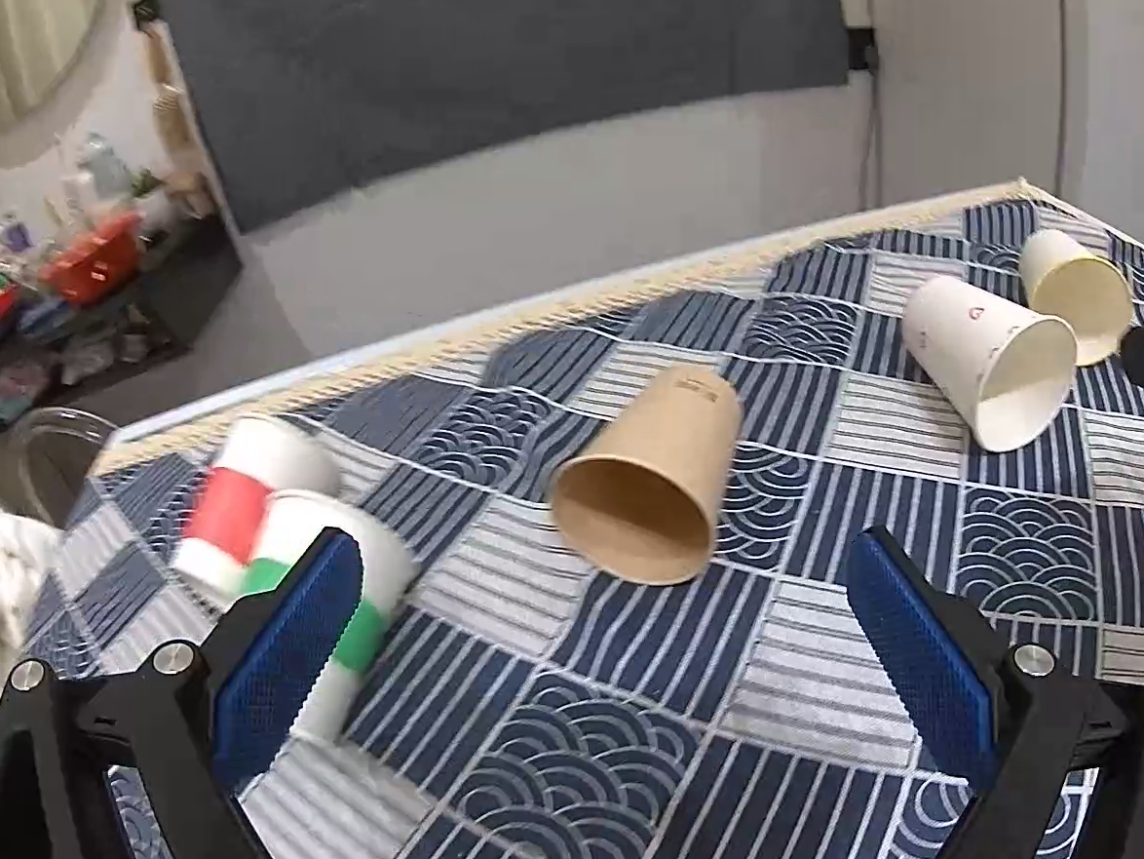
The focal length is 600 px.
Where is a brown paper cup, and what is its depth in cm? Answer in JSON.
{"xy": [637, 501], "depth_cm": 27.1}
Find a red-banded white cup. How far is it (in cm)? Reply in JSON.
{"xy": [263, 457], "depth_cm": 25.7}
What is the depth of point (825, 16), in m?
0.92
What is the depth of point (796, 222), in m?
1.14
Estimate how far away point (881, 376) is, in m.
0.33
